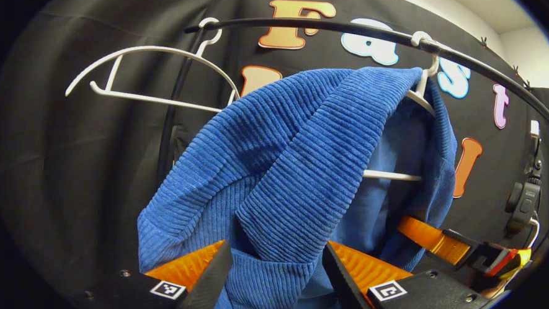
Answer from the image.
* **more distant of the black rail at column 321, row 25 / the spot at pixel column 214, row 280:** black rail at column 321, row 25
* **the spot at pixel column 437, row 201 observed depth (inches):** 7.0
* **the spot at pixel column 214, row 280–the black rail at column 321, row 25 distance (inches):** 11.8
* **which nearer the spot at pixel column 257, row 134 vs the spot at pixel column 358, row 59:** spot at pixel column 257, row 134
